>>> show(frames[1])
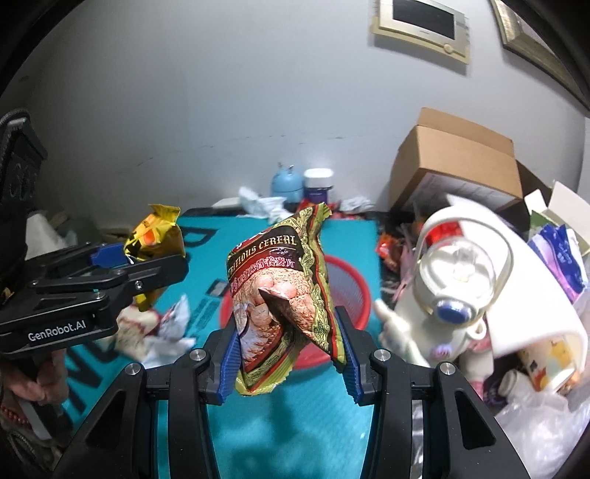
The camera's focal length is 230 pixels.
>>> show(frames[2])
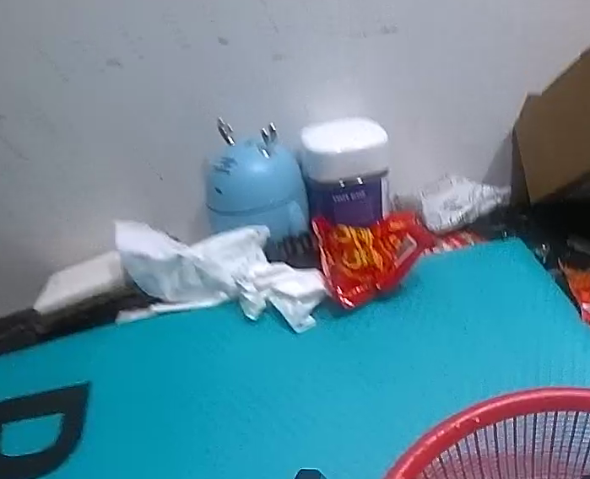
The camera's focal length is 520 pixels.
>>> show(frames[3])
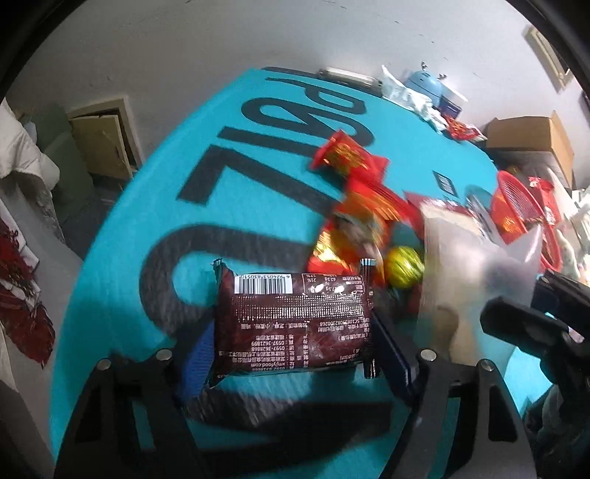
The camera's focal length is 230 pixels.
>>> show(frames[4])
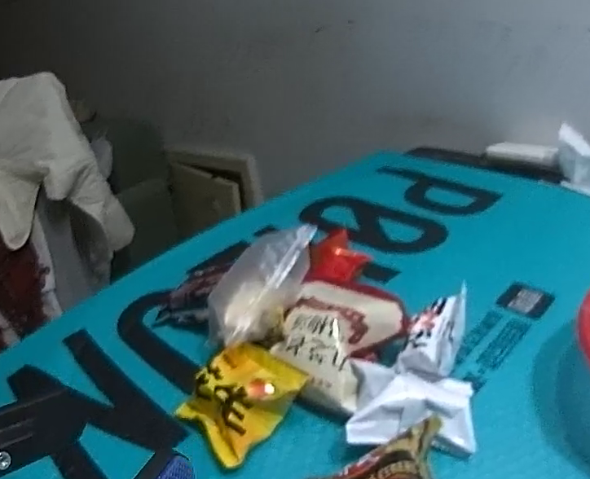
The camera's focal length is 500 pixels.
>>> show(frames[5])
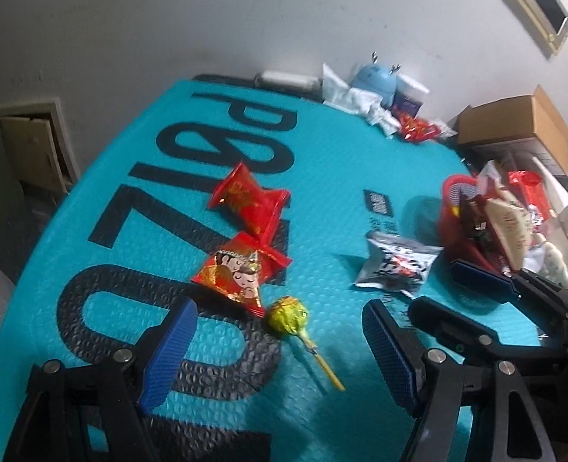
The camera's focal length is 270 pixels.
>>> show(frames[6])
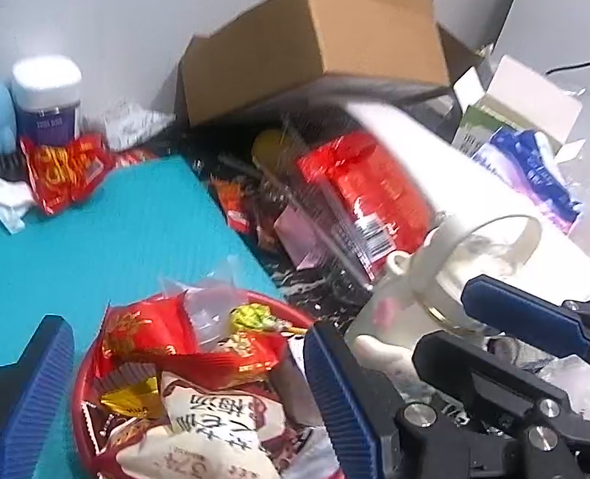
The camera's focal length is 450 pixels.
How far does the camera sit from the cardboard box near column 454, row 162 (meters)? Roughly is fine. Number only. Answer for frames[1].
0.27
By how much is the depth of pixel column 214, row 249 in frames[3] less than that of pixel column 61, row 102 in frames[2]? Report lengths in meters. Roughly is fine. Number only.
0.28
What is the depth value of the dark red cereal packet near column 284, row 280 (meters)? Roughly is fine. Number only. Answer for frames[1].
0.09
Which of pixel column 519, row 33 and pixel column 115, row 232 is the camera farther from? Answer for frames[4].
pixel column 115, row 232
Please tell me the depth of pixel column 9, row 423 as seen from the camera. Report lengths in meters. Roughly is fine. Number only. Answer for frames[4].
0.12
